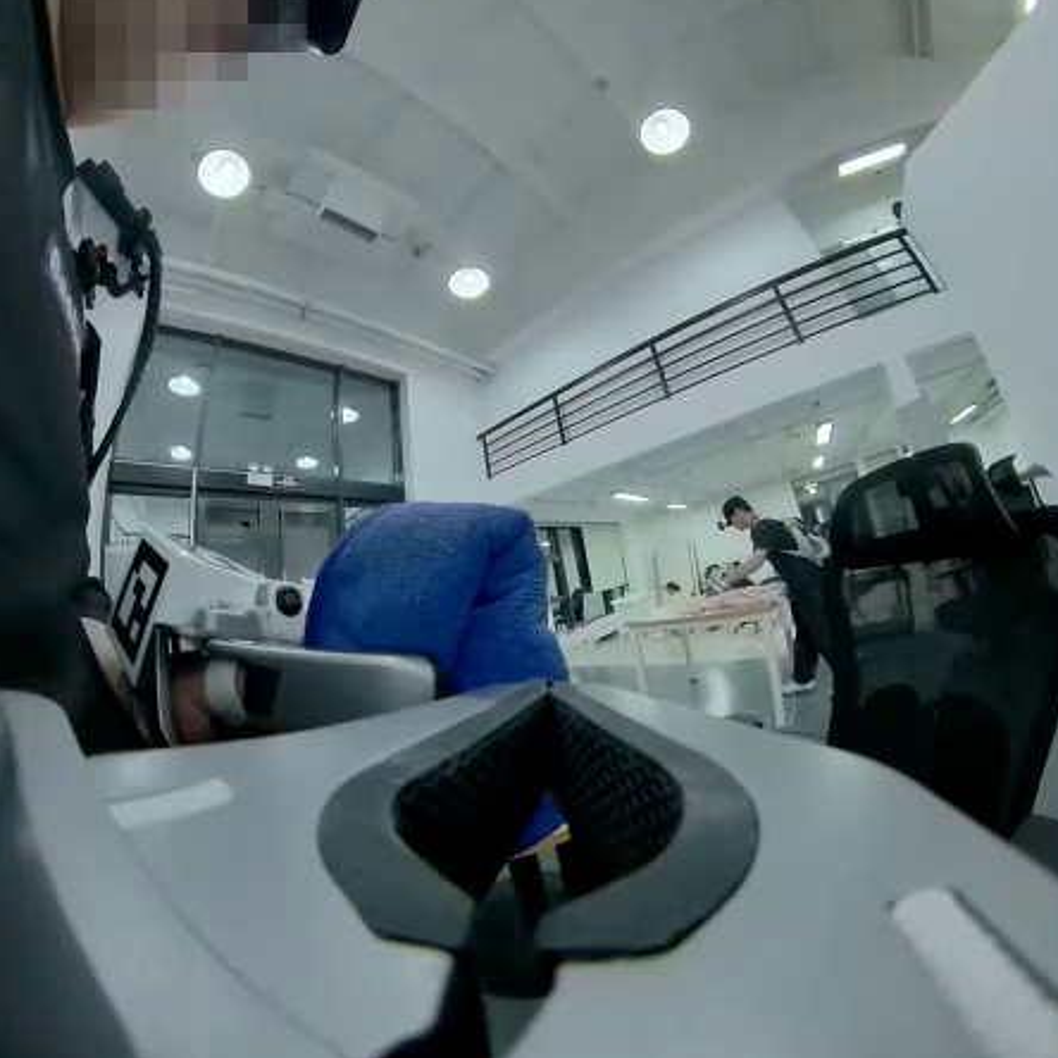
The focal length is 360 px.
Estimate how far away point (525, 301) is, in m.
5.07
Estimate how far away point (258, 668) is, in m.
0.10
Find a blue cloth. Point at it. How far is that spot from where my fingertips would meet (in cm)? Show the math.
Where the fingertips would meet: pixel (532, 673), depth ≈ 10.7 cm
Blue cloth: pixel (439, 580), depth ≈ 12.7 cm
Forward = object depth − fingertip depth = 12.7 − 10.7 = 2.0 cm
Right of the fingertips ≈ -3.5 cm
Down from the fingertips ≈ -2.5 cm
Straight-line distance = √(forward² + right² + down²) = √(2.0² + (-3.5)² + (-2.5)²) = 4.7 cm
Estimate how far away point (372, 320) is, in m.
4.29
